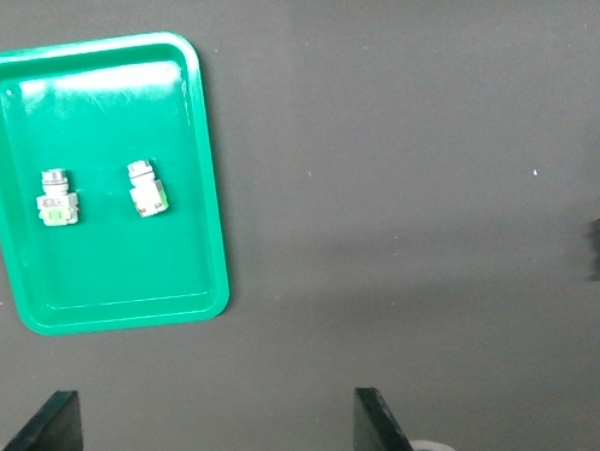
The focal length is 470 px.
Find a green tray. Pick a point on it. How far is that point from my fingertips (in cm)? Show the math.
Where the fingertips would meet: at (219, 420), depth ≈ 16.4 cm
Green tray: at (91, 108), depth ≈ 54.1 cm
Forward = object depth − fingertip depth = 54.1 − 16.4 = 37.7 cm
Right of the fingertips ≈ -17.3 cm
Down from the fingertips ≈ -21.9 cm
Total distance = √(forward² + right² + down²) = √(37.7² + (-17.3)² + (-21.9)²) = 46.9 cm
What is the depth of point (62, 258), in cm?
58.7
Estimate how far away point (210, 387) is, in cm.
63.1
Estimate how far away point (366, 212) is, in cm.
56.8
